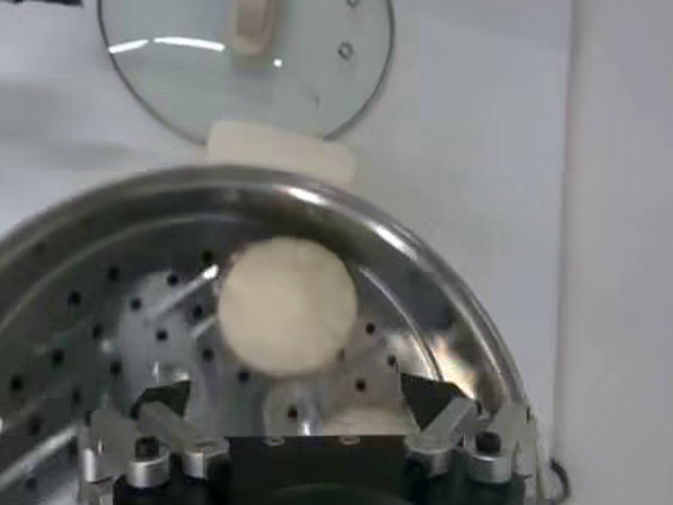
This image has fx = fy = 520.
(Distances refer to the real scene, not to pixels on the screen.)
Q: For the log: distance between the spot at (645, 77) and the spot at (85, 216)? A rough figure will do. Don't use digits.
A: Five hundred ninety-two millimetres.
Q: Distance from camera to the spot at (66, 225): does it exceed 90 millimetres?
A: Yes.
Q: Find out if the spot at (645, 77) is farther than 1400 millimetres from the camera
A: No.
Q: How far apart, point to point, are the spot at (573, 49) and the spot at (66, 225)? A rough figure will do. Don't use digits.
A: Five hundred fifty-five millimetres.
Q: If you measured from the camera, how much farther would the spot at (573, 49) be than the spot at (85, 216)? A rough figure will do. Don't use digits.
A: Three hundred sixty-three millimetres.
Q: How big is the depth gap between the spot at (612, 52) and the spot at (637, 491)? A rough figure will do. Don't use digits.
A: Seventy-nine millimetres.
Q: So how far away from us is the spot at (354, 14) in this picture? A rough figure will do. Don't use digits.
A: Five hundred three millimetres.
